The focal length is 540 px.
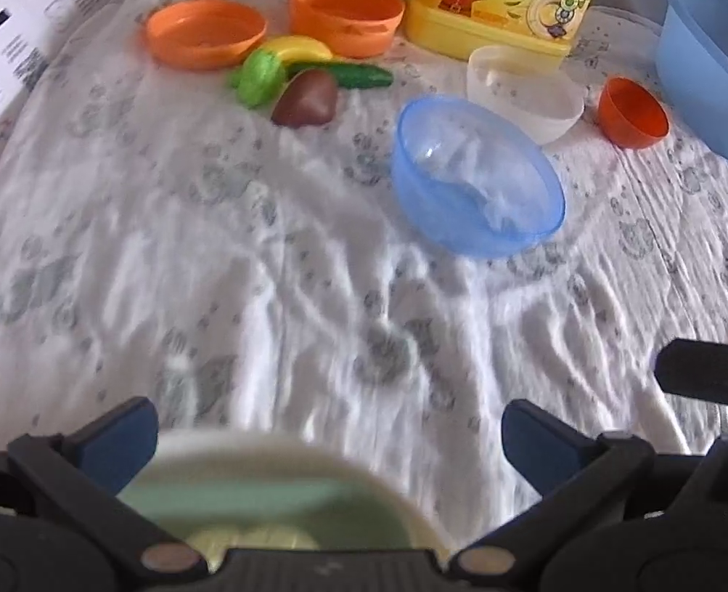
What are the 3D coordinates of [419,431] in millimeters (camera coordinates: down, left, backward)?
(61, -26, -239)

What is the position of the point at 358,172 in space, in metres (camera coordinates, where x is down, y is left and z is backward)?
(-0.075, 0.003, -0.323)

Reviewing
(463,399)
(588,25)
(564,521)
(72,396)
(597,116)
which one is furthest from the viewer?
(588,25)

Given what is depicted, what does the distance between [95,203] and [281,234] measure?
11.1cm

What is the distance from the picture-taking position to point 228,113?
332 mm

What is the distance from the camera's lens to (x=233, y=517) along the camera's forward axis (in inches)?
7.62

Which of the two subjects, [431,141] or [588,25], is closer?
[431,141]

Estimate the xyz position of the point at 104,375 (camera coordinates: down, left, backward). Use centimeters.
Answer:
(3.8, 11.8, -22.5)

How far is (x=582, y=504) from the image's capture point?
0.075 m

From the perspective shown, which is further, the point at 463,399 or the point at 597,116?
the point at 597,116

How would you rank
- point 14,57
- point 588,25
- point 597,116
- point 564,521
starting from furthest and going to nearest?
point 588,25 > point 597,116 > point 14,57 > point 564,521

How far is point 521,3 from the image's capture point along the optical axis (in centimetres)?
37.9

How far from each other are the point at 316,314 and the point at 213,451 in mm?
89

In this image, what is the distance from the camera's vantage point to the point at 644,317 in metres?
0.306

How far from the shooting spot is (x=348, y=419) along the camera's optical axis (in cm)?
23.4

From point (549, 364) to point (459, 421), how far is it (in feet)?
0.208

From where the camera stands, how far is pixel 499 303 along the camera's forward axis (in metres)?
0.285

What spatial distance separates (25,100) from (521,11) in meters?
0.407

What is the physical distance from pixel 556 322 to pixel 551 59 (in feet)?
0.871

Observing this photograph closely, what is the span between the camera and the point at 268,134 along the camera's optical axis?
1.075 feet

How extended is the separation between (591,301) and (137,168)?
0.928ft

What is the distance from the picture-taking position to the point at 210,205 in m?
0.288
